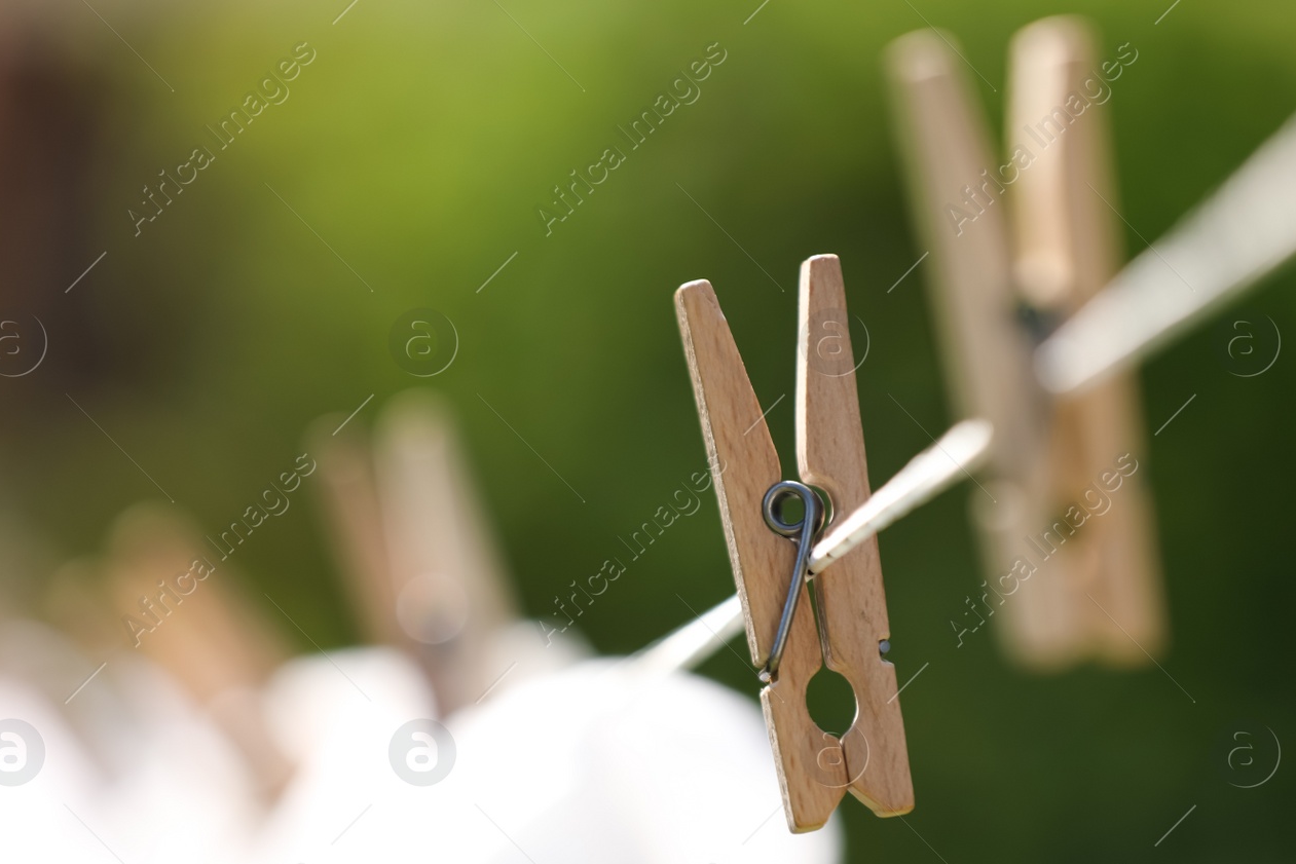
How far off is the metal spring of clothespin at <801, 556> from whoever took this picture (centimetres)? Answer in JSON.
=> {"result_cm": 19.4}
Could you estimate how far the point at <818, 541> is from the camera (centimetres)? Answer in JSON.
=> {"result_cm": 19.6}
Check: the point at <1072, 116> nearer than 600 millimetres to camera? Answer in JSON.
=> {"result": true}
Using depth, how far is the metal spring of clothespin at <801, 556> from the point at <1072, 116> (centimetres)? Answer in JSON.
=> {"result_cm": 14.0}
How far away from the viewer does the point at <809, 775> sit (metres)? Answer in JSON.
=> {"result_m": 0.199}
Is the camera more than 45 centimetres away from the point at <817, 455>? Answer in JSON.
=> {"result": false}
